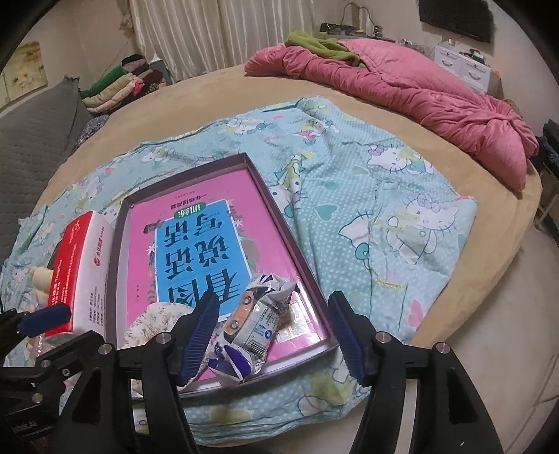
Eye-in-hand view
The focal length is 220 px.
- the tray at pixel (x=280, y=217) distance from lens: 0.247 m.
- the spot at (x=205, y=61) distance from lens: 1.867 m.
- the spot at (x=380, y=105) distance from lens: 0.508 m.
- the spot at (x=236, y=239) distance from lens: 0.261 m.
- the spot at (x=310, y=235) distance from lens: 0.248 m.
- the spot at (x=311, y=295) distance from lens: 0.207 m.
